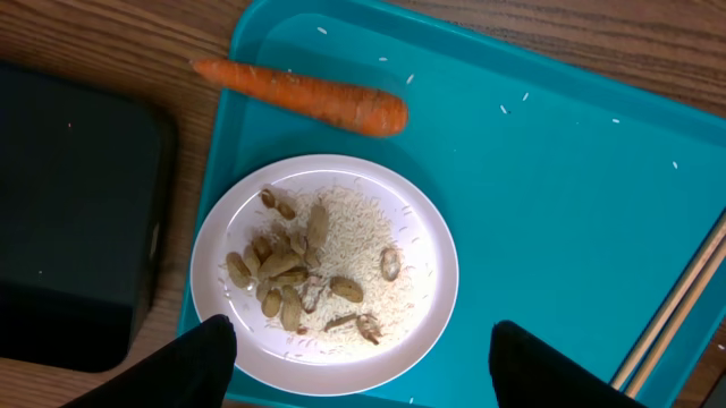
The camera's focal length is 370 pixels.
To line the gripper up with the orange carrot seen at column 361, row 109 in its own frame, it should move 0.1 centimeters to the left and 2.7 centimeters up.
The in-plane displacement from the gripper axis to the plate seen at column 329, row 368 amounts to 2.7 centimeters to the left and 17.2 centimeters down.
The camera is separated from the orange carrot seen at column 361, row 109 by 22.0 centimeters.
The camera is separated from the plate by 29.1 centimeters.
